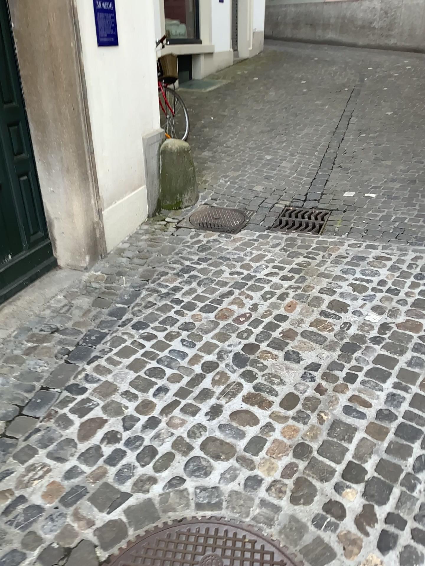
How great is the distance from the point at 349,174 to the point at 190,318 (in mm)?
2732

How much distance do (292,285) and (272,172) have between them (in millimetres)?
2171

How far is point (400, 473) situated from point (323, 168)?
3.64m

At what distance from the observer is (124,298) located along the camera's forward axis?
9.36 ft

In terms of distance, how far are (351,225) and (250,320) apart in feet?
5.08

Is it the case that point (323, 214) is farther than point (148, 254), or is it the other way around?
point (323, 214)

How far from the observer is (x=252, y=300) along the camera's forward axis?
2746 mm

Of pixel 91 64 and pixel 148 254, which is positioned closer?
pixel 91 64

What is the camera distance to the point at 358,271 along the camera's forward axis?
9.80 feet

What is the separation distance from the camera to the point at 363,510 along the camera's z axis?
1542mm

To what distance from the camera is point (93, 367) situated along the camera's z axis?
2275 millimetres

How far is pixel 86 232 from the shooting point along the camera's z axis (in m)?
3.14

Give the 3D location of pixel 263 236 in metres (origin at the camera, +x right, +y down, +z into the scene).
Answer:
(0.40, -0.31, 3.61)

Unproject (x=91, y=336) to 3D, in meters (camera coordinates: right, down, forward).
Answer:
(-0.65, 0.32, 2.51)

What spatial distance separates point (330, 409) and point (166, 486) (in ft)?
2.43

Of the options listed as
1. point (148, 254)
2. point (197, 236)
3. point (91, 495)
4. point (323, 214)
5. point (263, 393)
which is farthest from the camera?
point (323, 214)

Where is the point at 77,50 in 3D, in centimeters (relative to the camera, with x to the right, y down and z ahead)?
(-77, -130, 269)

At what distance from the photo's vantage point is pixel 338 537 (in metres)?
1.47

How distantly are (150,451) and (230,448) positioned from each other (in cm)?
31

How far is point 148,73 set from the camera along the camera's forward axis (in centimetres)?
345

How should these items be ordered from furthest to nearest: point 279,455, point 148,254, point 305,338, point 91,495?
point 148,254, point 305,338, point 279,455, point 91,495

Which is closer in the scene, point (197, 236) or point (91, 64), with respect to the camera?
point (91, 64)

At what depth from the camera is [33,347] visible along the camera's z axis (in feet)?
7.95
